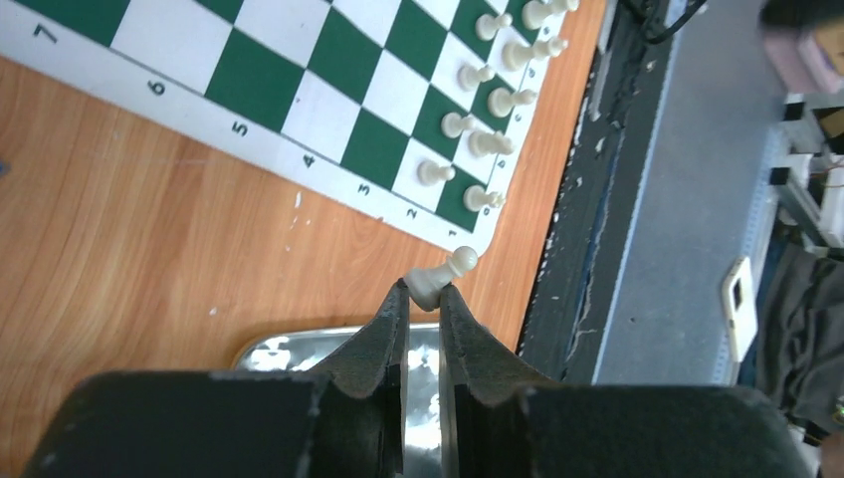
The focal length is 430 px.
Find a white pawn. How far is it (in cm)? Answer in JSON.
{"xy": [502, 100], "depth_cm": 29.9}
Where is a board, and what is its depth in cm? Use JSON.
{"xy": [309, 85], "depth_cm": 22.4}
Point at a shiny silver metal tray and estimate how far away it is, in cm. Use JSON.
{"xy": [294, 351], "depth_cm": 23.4}
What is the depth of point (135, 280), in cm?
19.1
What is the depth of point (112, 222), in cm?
18.3
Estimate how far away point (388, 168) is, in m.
0.26
